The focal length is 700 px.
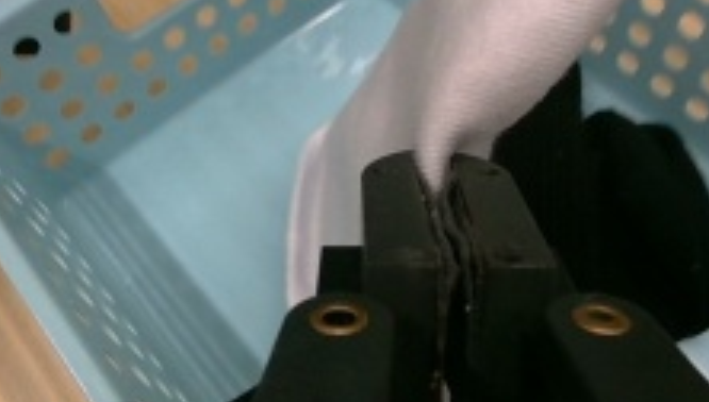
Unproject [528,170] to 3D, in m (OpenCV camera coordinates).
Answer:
(0.060, -0.011, 0.236)

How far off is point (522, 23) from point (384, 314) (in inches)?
2.11

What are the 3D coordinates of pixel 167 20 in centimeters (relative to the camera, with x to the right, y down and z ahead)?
(-6.8, -6.6, 25.2)

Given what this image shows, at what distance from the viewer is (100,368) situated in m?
0.157

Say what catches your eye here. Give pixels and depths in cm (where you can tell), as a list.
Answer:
- white sock (461, 71)
- black sock (643, 208): 22.0 cm

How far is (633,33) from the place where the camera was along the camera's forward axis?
241mm

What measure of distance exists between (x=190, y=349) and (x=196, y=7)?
0.406ft

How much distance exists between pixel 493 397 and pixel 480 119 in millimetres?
49

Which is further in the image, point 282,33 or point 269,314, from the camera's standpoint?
point 282,33

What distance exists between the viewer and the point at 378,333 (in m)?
0.069

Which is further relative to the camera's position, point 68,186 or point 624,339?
point 68,186

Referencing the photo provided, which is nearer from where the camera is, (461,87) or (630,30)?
(461,87)

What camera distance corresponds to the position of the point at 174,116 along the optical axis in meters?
0.283

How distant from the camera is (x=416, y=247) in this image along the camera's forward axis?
0.265 feet

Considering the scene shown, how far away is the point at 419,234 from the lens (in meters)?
0.084

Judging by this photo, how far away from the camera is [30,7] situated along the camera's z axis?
0.214m

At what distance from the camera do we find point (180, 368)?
234 millimetres

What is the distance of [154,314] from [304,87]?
0.352 feet
